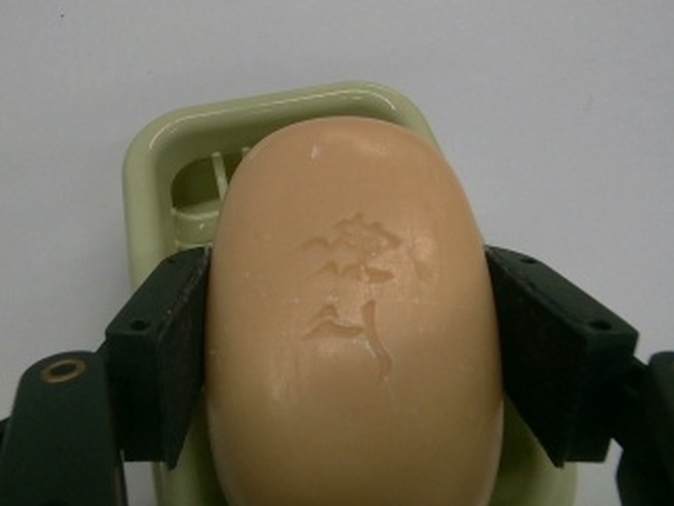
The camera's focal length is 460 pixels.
Operator: how far away is the soap near 354,317 from the camera in this shot
a) 1.8 centimeters
b) 4.7 centimeters
c) 2.9 centimeters
d) 7.6 centimeters
Robot: d
Operator: What's the camera's distance to the spot at 487,454?
a) 16.4 centimeters
b) 7.9 centimeters
c) 3.8 centimeters
d) 1.8 centimeters
Robot: b
Operator: How far is the soap near 354,317 to the spot at 270,401?
Robot: 1.9 centimeters
Operator: Quick one: depth of the spot at 327,325?
a) 29.1 centimeters
b) 7.5 centimeters
c) 14.7 centimeters
d) 57.3 centimeters
Robot: b
Operator: Would the spot at 262,304 be more than 4 centimeters from the camera in this shot?
a) Yes
b) No
Robot: a
Operator: What's the extra depth of the spot at 521,51 beyond the spot at 554,285?
a) 10.9 centimeters
b) 17.3 centimeters
Robot: a
Operator: Compute the norm of the vector from the spot at 369,336 to the spot at 554,285.
a) 1.6 centimeters
b) 3.5 centimeters
Robot: b
Operator: depth from camera for the spot at 270,401
a) 3.0 centimeters
b) 4.7 centimeters
c) 7.2 centimeters
d) 11.1 centimeters
Robot: c
